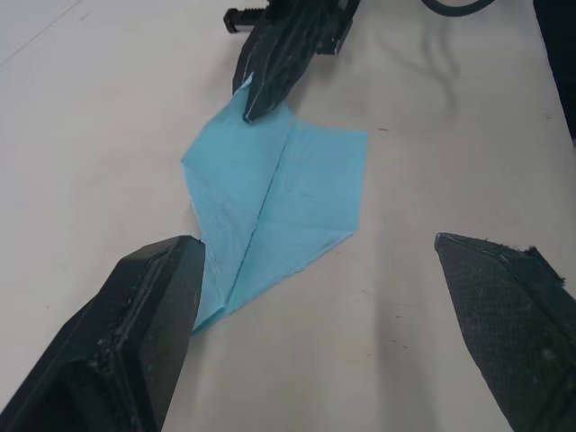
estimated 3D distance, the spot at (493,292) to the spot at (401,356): 6.8 cm
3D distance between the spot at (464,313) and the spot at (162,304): 7.0 cm
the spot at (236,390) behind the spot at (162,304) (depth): 6.2 cm
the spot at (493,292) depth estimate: 7.3 cm
